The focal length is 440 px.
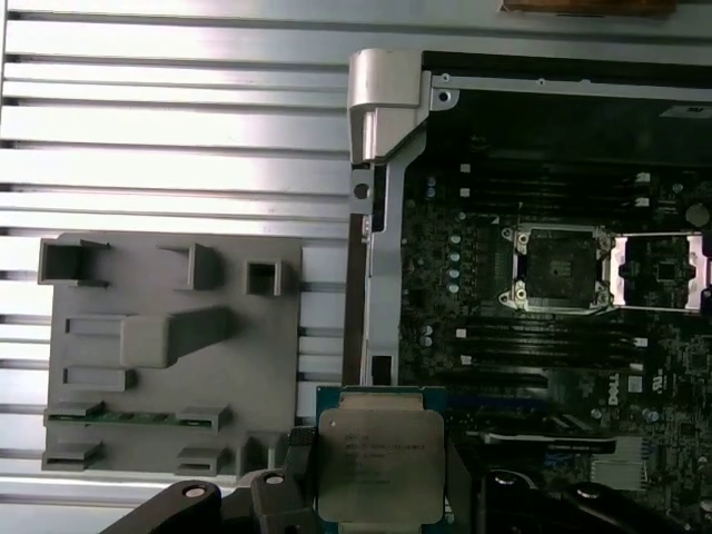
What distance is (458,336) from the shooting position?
354 millimetres

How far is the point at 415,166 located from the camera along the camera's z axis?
37.5 centimetres

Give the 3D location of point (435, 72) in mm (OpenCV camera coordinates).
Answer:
(42, -103, 228)

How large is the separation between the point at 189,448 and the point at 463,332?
0.25 metres

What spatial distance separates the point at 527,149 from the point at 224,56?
0.28 meters

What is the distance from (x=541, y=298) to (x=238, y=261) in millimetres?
262

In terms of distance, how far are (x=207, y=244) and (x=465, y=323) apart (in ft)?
0.77

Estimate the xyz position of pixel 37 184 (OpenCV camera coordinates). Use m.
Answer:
(-0.291, -0.080, 0.401)

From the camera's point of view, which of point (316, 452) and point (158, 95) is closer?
point (316, 452)

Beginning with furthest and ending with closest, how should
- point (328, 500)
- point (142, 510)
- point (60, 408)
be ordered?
point (60, 408)
point (328, 500)
point (142, 510)

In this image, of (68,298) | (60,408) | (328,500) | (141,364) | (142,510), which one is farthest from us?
(68,298)

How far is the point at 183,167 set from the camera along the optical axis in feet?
1.31

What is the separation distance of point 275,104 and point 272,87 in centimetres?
1.6

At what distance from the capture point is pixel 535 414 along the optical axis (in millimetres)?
339

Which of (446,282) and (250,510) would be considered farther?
(446,282)

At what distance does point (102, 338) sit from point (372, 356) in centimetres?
28.2

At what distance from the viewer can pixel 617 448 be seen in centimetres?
36.7

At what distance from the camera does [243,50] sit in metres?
0.40

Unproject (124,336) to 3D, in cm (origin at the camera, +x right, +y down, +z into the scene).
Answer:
(-13.0, 3.7, 24.9)

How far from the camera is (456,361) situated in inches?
14.57

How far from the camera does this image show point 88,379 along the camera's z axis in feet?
1.24

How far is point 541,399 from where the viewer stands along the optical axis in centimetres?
37.0

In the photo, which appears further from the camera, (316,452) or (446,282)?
(446,282)
